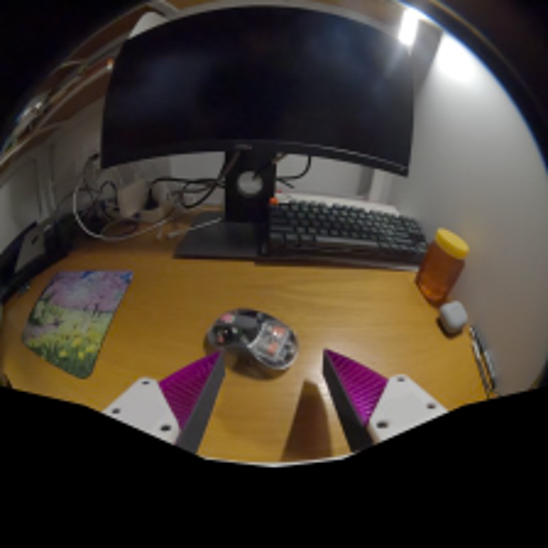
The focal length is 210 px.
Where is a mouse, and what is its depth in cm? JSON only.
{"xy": [267, 338], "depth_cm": 20.8}
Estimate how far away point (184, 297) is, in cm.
28.3
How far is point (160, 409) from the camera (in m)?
0.073
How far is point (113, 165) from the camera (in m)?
0.258
